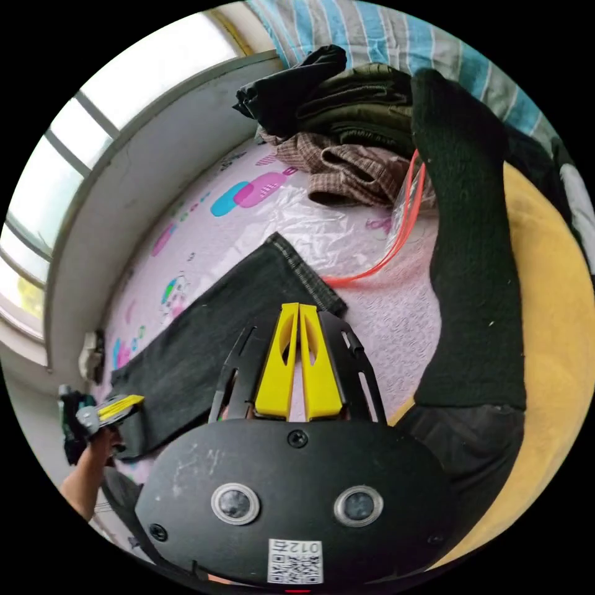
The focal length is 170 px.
How far does the spot at (409, 171) lie from the point of view of this shot? 183 millimeters
Depth difference? the spot at (261, 188) vs. the spot at (381, 309). 223 millimeters
Please give distance of the spot at (409, 171) from the spot at (152, 241). 1077 millimeters
Is the spot at (212, 321) farther from the camera than the spot at (152, 241)? (yes/no) No
What distance separates the spot at (402, 266) from the camera? 244 millimeters
Say the depth of the spot at (302, 167). 388 millimeters
